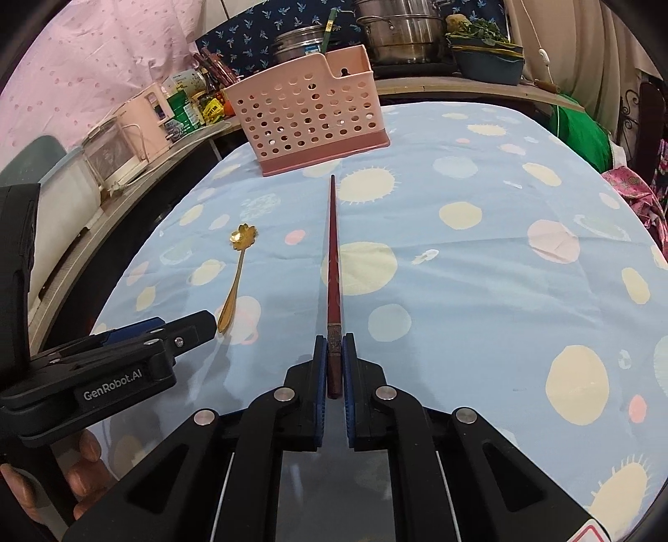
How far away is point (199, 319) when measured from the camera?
13.7 cm

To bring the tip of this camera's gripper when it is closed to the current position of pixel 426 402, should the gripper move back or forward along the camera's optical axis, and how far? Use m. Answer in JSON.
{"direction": "back", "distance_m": 0.021}

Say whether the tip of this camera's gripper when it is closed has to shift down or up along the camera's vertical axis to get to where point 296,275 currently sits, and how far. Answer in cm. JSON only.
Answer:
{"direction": "up", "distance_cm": 4.0}

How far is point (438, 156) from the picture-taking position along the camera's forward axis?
0.248 meters

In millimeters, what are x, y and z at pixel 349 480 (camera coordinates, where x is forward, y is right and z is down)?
(92, 6, 92)

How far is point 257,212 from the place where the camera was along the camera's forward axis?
27.0 cm

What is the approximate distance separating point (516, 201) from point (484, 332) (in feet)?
0.429

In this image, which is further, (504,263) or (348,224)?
(348,224)

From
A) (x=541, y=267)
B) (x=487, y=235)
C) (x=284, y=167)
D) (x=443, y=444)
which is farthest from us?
(x=284, y=167)

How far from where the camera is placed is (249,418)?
6.3 cm

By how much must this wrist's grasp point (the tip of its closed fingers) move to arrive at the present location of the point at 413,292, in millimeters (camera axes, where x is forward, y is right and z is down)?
(22, 45, -29)

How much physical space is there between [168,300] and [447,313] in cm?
24.0

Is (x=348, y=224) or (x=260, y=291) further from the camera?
(x=348, y=224)

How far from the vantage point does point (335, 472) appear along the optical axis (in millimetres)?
96

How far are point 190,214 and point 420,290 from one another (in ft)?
1.112

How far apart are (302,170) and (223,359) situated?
24.8cm

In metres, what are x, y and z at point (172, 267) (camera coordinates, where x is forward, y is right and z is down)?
(0.252, -0.186, -0.014)

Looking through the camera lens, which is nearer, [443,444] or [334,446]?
[443,444]

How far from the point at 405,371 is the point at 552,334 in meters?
0.088

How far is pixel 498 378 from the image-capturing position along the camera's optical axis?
0.103 metres

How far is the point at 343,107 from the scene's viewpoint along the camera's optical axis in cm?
26.2

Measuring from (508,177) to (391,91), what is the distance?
45.4cm

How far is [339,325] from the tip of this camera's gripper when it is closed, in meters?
0.014

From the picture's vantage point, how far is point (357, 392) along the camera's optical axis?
78 mm

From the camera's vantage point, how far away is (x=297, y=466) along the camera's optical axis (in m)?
0.101

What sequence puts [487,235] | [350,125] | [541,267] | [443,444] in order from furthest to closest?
[350,125], [487,235], [541,267], [443,444]

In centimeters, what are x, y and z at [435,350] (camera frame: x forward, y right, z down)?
(12.4, 5.2, 3.7)
